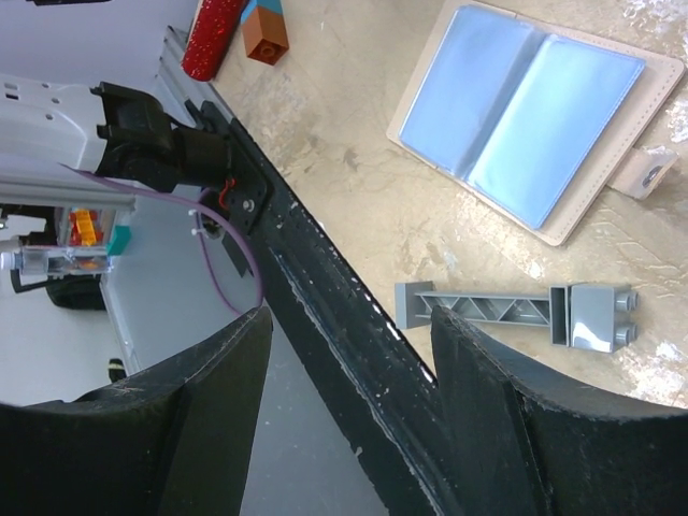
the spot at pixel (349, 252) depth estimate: 369 millimeters.
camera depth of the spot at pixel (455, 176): 283 millimeters.
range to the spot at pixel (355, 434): 359 millimeters.
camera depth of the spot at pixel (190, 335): 595 millimeters.
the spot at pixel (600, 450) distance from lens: 49 millimeters.
